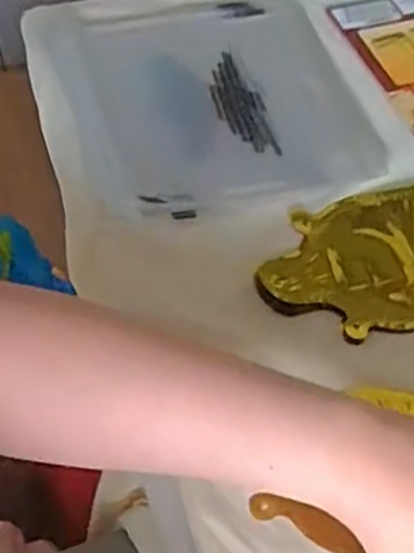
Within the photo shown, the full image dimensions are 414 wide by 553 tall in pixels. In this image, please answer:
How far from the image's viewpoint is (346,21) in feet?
2.287

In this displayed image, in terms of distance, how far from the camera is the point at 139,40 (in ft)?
2.236

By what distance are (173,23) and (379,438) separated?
0.453m

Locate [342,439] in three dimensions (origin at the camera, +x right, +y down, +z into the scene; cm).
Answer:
(6.3, 7.6, 35.2)

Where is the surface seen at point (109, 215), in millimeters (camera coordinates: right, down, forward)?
(-64, -39, 535)

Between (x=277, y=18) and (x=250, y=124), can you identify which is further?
(x=277, y=18)

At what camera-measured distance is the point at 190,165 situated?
57.4 cm

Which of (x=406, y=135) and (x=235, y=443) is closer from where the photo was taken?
(x=235, y=443)

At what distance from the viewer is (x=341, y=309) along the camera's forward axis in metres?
0.499

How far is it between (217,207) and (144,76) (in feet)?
0.558

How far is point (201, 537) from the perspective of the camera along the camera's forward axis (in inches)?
16.18

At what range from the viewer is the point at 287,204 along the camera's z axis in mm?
556

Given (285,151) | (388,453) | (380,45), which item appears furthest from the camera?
(380,45)

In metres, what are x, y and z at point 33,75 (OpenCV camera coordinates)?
(-0.137, -0.158, 0.661)

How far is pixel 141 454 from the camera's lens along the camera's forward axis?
0.373 metres

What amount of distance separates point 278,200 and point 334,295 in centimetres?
9.1

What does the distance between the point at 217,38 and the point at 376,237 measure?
0.779ft

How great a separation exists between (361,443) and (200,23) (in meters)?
0.446

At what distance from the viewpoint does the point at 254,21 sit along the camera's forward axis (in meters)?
0.679

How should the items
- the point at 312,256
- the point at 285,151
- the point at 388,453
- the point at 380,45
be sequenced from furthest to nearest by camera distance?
the point at 380,45 → the point at 285,151 → the point at 312,256 → the point at 388,453

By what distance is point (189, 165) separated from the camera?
0.575 meters

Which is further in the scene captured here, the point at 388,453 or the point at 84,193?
the point at 84,193
